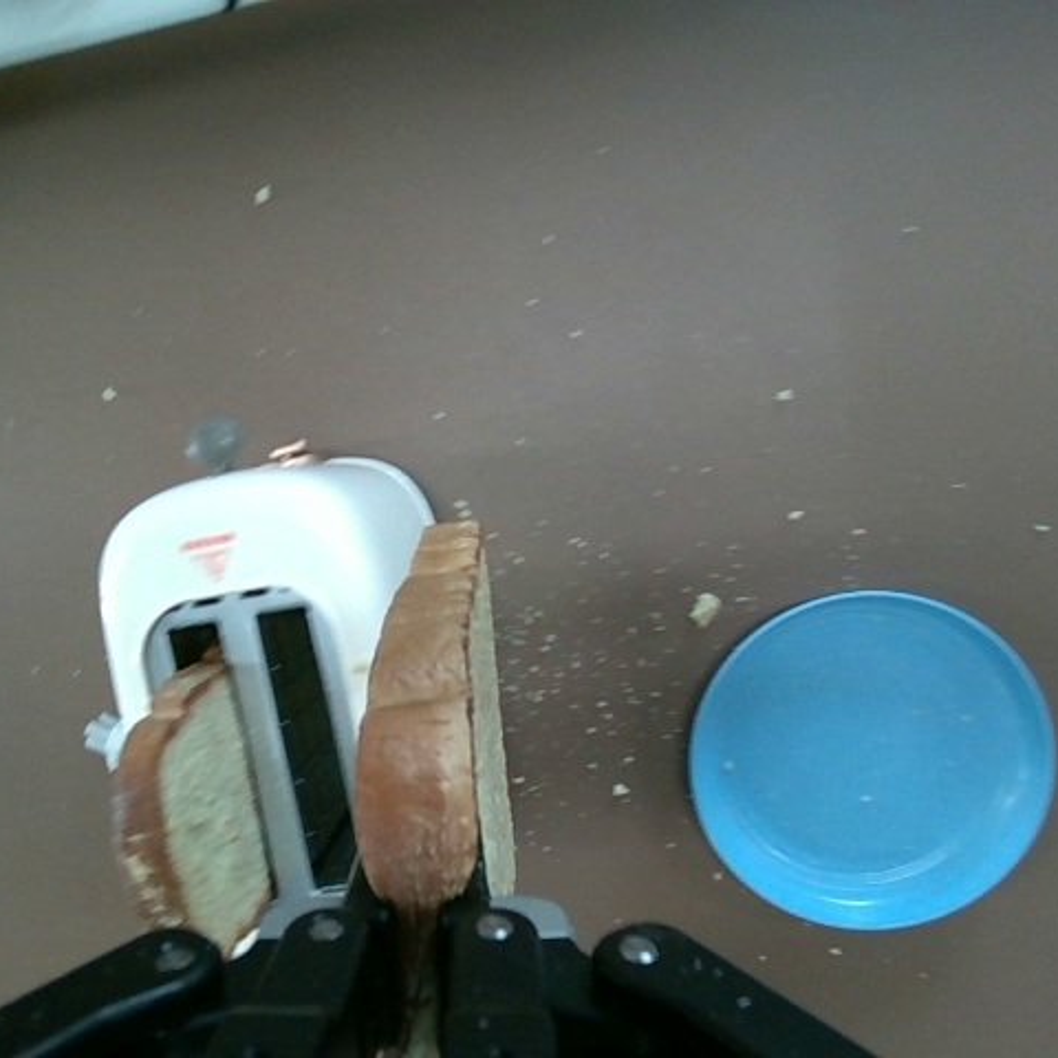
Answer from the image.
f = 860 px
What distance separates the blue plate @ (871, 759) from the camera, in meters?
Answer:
The camera is 0.496 meters from the blue plate @ (871, 759).
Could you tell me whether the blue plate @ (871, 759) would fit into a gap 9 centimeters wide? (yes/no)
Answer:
no
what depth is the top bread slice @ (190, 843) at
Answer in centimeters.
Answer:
Close to 31.9 centimeters.
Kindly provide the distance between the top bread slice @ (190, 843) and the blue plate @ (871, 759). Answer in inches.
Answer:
Roughly 15.0 inches.
